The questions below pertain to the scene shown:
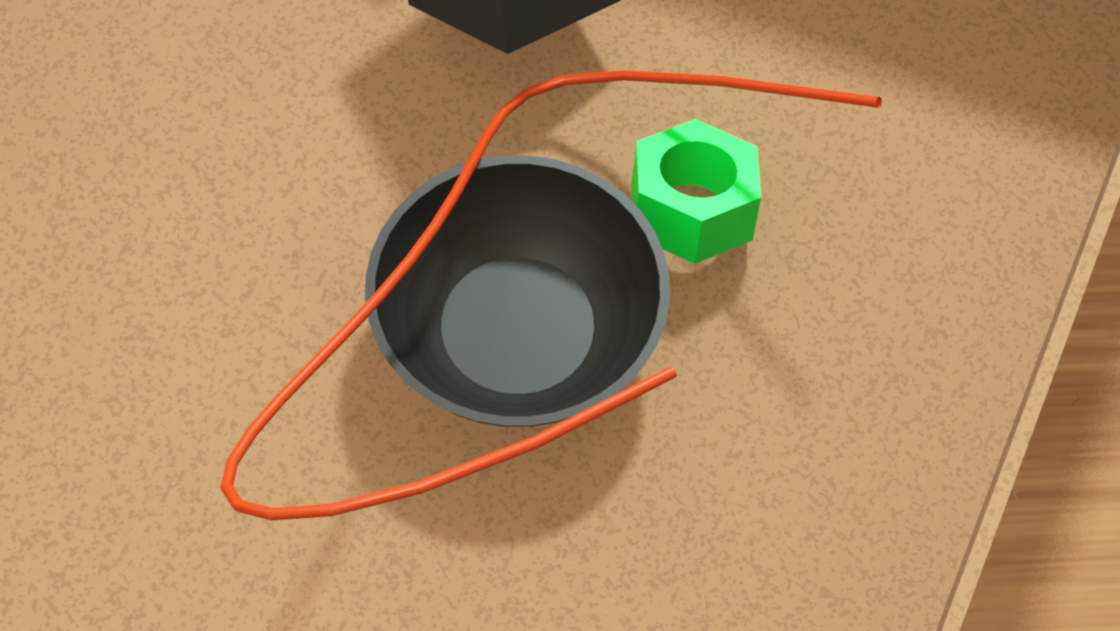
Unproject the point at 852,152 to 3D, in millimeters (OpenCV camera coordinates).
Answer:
(96, -53, 855)

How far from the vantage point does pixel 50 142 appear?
2.799ft

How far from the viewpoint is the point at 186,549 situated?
0.789 m

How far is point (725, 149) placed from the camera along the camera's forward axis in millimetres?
829

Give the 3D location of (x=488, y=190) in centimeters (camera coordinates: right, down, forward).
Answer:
(-2.3, -3.9, 82.3)

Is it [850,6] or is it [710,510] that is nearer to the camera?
[710,510]

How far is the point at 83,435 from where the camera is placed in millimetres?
806

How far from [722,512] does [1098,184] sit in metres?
0.172

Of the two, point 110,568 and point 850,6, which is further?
point 850,6

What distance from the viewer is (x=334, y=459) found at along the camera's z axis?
803 mm

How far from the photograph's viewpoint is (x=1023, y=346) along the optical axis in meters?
0.824

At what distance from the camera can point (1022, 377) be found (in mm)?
819

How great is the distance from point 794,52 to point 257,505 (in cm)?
28.7

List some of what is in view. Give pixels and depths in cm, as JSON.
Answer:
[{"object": "nut", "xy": [706, 168], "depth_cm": 83.9}]

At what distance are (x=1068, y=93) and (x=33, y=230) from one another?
0.343 m

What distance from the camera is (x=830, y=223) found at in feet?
2.767

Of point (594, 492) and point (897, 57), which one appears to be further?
point (897, 57)

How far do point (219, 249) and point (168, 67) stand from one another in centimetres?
7.2
